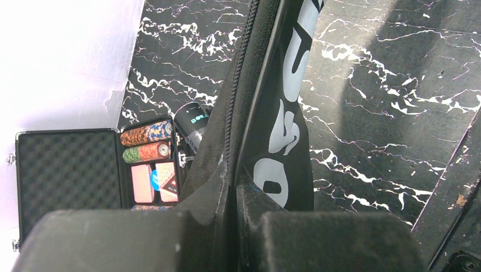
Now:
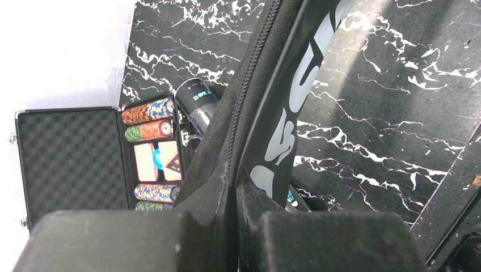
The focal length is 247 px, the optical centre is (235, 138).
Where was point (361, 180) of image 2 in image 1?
[352, 200]
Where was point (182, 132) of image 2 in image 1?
[180, 153]
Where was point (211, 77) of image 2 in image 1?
[208, 101]
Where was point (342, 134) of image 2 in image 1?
[333, 156]
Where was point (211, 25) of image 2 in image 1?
[209, 53]
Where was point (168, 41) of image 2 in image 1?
[167, 67]
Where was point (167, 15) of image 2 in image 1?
[167, 43]
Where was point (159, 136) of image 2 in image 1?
[157, 157]
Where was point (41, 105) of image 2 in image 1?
[41, 126]
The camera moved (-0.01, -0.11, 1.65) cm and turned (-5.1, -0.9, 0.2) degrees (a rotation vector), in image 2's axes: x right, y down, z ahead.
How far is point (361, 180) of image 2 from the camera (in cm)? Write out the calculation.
Same point in image 1: (352, 200)
Lens distortion: small
With the camera's turn undone = (352, 200) rotated by (5.1, 0.9, -0.2) degrees = (355, 177)
Parallax in x = 355 - 361 = -6 px, too small to triangulate
Estimated depth ~ 34.6 cm
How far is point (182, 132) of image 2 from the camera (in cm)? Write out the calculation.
Same point in image 1: (180, 153)
Lens distortion: small
With the camera's turn undone = (180, 153) rotated by (5.1, 0.9, -0.2) degrees = (184, 131)
Parallax in x = 184 - 182 = 2 px, too small to triangulate
Estimated depth ~ 49.9 cm
